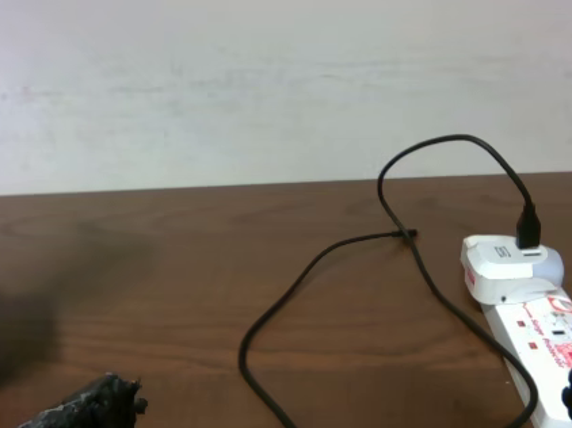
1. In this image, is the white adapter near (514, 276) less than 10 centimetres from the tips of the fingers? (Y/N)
N
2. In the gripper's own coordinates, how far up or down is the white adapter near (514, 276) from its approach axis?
8.7 centimetres down
